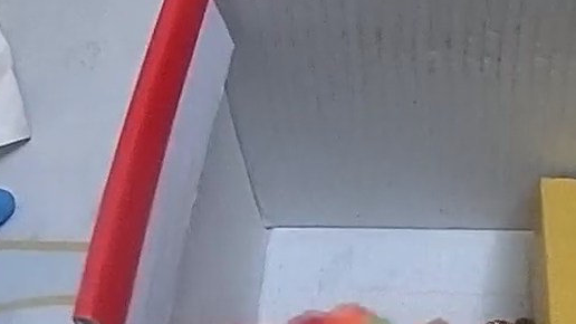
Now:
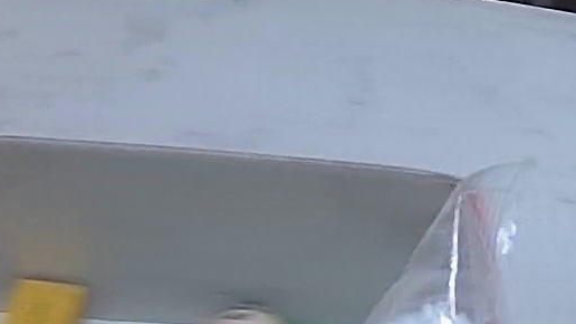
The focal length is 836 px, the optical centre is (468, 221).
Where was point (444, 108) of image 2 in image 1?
out of view
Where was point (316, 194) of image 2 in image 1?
out of view
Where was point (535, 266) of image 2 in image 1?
out of view
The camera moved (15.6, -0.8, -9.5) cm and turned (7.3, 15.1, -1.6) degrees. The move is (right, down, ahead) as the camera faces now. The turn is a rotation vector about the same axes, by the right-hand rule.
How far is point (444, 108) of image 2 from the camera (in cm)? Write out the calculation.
In image 1: out of view, so can't triangulate
Estimated depth: about 52.4 cm
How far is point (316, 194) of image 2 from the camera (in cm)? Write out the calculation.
In image 1: out of view, so can't triangulate
Estimated depth: about 32.3 cm
